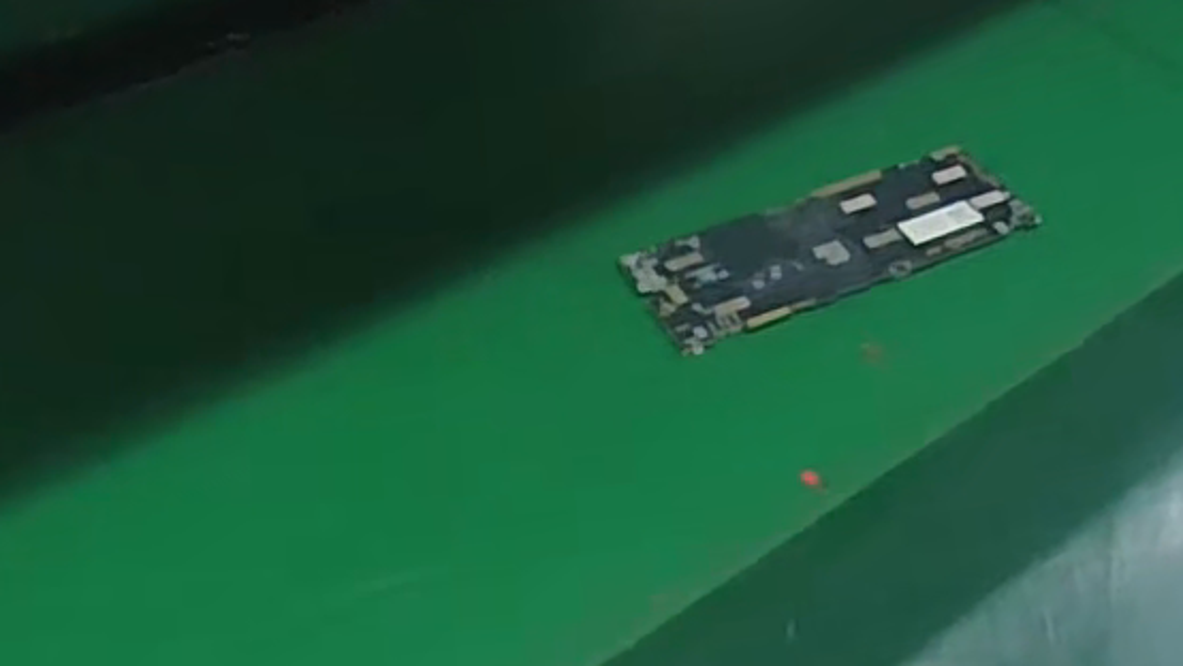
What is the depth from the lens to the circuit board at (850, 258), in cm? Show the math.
Opposite edges: (651, 309), (1004, 184)
Actual size across the line of sight: about 11.4 cm
Apparent size = sqrt((1004 - 651)^2 + (309 - 184)^2) = 374 px
Focal length: about 1230 px
Distance from the camera = focal length * actual size / apparent size = 1230 * 11.4 / 374 = 37.5 cm
